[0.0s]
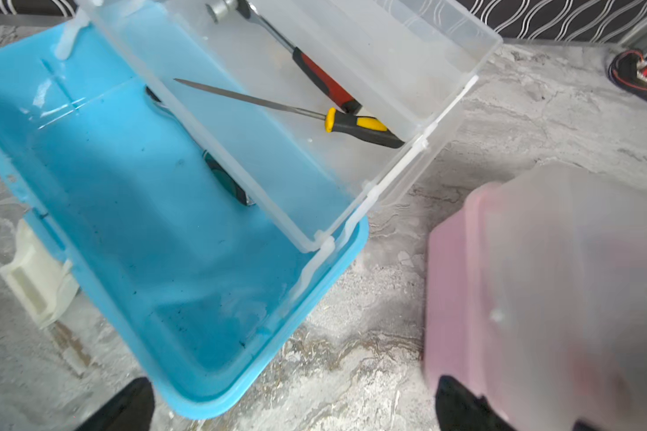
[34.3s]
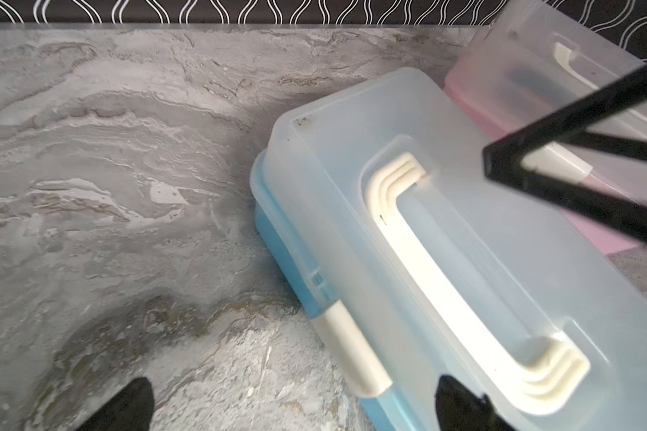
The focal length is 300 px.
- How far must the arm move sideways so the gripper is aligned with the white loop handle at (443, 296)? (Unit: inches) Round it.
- right: 3 in
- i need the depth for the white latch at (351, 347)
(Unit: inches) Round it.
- 7 in
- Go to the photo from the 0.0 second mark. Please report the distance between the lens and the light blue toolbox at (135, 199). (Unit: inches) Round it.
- 10 in
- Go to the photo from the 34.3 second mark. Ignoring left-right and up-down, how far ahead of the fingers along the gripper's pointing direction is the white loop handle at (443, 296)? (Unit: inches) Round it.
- 2 in
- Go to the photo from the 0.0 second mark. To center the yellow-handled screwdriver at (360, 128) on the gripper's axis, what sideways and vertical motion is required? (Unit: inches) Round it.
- right: 2 in; up: 1 in
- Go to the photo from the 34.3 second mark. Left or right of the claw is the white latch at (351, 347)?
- right
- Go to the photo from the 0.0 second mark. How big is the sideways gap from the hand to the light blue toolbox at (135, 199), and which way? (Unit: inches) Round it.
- left: 5 in
